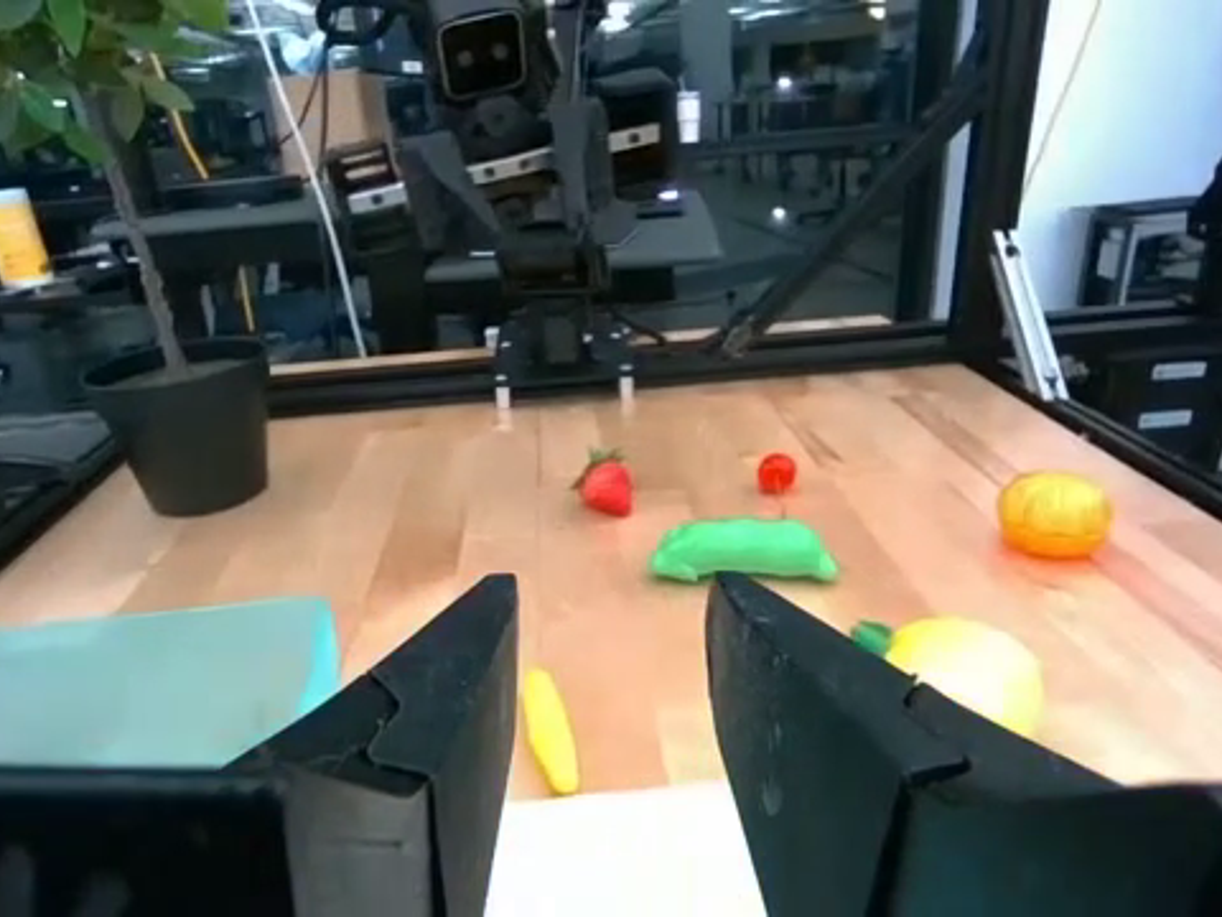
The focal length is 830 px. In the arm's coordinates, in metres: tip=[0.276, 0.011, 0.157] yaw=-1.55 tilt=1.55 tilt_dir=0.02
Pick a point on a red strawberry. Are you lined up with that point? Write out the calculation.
Red strawberry: pixel (604, 480)
Spot straight below the gripper: below the picture
Offset right in the picture ≈ 0.018 m
Offset up in the picture ≈ 0.382 m
Picture right, in the arm's axes = (cos(yaw), sin(yaw)) = (cos(-1.55), sin(-1.55)) = (0.021, -1.000)
Picture up, in the arm's axes = (-sin(yaw), cos(yaw)) = (1.000, 0.021)
Move = offset right × picture right + offset up × picture up = 0.018 × (0.021, -1.000) + 0.382 × (1.000, 0.021) = (0.382, -0.010) m
Target = tip + move = (0.276, 0.011) + (0.382, -0.010) = (0.658, 0.001) m
Distance to move = √(0.382² + (-0.010)²) = 0.382 m
Lined up (within 0.02 m)? 0.382 ≥ 0.02, so no
